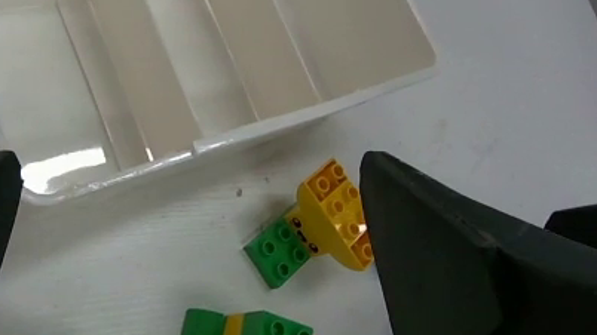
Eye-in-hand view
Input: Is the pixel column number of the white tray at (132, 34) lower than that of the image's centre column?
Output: yes
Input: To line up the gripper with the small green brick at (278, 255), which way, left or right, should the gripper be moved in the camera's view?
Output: right
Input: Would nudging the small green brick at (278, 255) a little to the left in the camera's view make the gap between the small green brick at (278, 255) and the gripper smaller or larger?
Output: smaller
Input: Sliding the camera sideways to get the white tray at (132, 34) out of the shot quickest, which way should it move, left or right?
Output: right
